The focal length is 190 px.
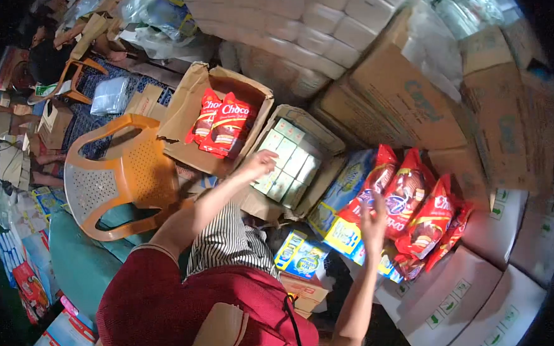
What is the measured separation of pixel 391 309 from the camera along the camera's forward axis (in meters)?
0.623

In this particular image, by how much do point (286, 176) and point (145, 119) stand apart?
2.310 ft

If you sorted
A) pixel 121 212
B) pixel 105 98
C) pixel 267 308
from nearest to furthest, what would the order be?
pixel 267 308 < pixel 121 212 < pixel 105 98

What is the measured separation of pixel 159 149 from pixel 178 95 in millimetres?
318

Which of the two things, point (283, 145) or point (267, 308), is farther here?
point (283, 145)

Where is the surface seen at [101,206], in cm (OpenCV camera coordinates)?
(-85.8, 15.9, 64.1)

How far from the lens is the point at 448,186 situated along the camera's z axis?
16.24 inches

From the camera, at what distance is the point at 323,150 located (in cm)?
94.1

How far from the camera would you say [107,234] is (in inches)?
22.43

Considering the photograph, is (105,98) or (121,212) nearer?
(121,212)

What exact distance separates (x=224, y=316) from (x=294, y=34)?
0.622 meters

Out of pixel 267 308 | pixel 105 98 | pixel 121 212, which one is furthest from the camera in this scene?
pixel 105 98

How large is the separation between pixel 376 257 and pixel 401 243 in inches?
8.85

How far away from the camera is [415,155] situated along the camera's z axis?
48.2cm

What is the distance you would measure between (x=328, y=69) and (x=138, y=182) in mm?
995

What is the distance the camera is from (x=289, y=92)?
880 millimetres

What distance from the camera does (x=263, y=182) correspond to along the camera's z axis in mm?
896

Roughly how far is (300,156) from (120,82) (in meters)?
1.461

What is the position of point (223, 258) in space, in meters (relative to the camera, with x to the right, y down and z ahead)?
(-0.132, 0.210, 0.431)

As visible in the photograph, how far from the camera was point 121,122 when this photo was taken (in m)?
0.649

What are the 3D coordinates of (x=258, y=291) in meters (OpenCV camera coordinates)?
(-0.028, 0.181, 0.254)

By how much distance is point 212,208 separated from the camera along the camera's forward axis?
1.308 ft
